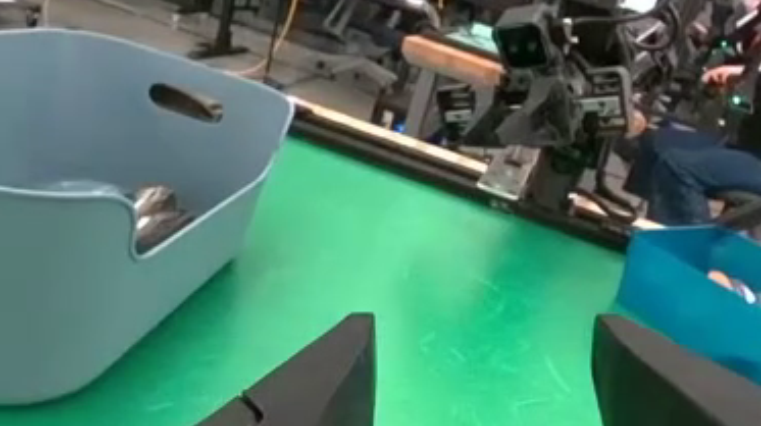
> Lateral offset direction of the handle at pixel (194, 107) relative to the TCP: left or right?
Left.
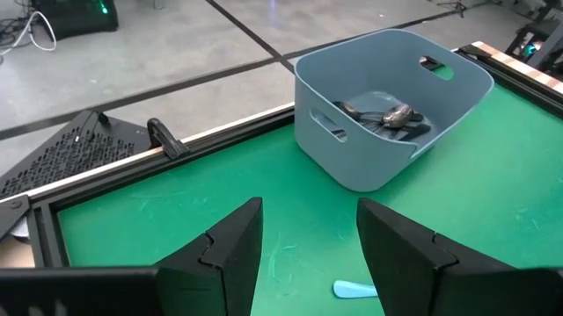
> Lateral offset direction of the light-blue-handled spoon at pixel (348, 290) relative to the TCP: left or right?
Right.
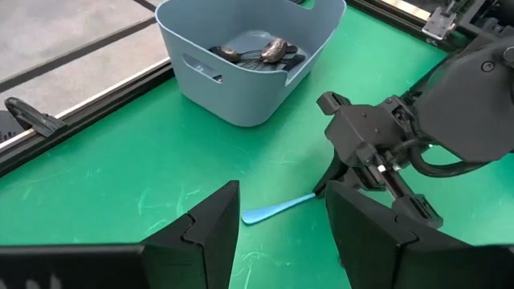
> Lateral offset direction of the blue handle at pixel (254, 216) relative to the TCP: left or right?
Left.
